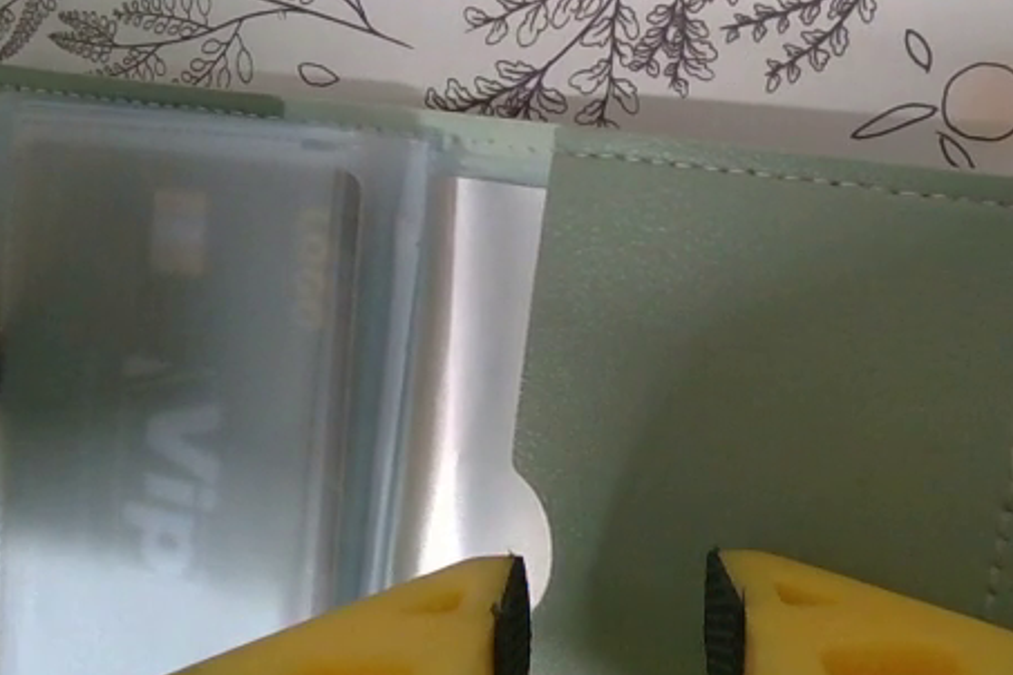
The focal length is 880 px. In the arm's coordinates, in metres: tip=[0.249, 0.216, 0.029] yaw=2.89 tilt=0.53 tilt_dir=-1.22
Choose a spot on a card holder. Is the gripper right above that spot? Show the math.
Card holder: at (803, 396)
Going straight down, the gripper lands at: (644, 562)
Error right in the image ≈ 0.019 m
Error up in the image ≈ 0.020 m
Image right, in the arm's axes = (cos(yaw), sin(yaw)) = (cos(2.89), sin(2.89)) = (-0.969, 0.249)
Image up, in the arm's axes = (-sin(yaw), cos(yaw)) = (-0.249, -0.969)
Move = error right · image right + error up · image up = 0.019 · (-0.969, 0.249) + 0.020 · (-0.249, -0.969) = (-0.023, -0.015) m
Goal = tip + move = (0.249, 0.216) + (-0.023, -0.015) = (0.226, 0.201) m
Distance to move = √((-0.023)² + (-0.015)²) = 0.027 m
Lined up (within 0.02 m)? 0.027 ≥ 0.02, so no
